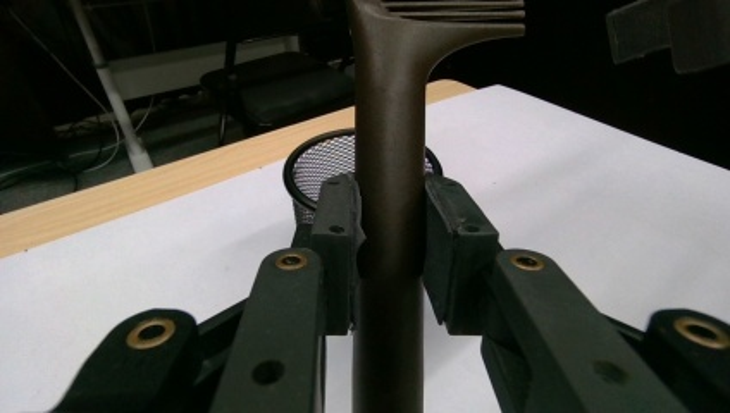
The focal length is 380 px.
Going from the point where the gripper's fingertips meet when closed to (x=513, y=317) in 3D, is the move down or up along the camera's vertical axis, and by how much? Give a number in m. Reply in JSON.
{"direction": "down", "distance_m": 0.017}

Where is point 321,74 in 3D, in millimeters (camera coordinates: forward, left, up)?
(1145, 135, 405)

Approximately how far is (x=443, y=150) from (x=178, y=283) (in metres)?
0.289

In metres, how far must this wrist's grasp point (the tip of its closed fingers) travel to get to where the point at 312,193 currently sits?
0.141

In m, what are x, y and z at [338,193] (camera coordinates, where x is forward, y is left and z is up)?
(0.088, 0.006, 0.003)

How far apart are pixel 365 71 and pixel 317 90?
1025 millimetres

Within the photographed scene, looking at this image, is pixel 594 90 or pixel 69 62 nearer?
pixel 594 90

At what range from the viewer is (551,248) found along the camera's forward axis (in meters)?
0.302

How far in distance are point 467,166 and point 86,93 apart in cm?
175.8

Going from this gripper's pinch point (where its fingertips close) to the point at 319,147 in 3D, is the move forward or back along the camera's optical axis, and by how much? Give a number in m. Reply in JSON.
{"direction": "forward", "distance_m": 0.127}

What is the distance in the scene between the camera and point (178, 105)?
1853mm

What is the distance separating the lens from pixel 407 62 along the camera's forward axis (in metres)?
0.087

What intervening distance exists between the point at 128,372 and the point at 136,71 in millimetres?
1595

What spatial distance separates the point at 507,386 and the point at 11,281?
1.125ft

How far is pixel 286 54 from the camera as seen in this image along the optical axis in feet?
4.188

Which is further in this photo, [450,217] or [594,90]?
[594,90]

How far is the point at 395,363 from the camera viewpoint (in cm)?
8.9

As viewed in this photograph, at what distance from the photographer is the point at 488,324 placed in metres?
0.074

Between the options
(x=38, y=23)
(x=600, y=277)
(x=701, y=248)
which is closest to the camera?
(x=600, y=277)

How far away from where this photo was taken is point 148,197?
376 millimetres

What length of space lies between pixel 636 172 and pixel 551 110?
0.485ft

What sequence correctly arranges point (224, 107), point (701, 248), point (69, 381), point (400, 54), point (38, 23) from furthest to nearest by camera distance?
point (38, 23), point (224, 107), point (701, 248), point (69, 381), point (400, 54)

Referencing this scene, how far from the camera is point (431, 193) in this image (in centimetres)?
8.9

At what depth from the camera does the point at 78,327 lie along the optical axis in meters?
0.239

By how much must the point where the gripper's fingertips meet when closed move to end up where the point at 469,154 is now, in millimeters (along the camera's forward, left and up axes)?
(299, -104, 60)

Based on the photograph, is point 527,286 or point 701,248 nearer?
point 527,286

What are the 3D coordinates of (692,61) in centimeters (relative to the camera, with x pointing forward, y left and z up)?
(12.1, -10.7, 4.8)
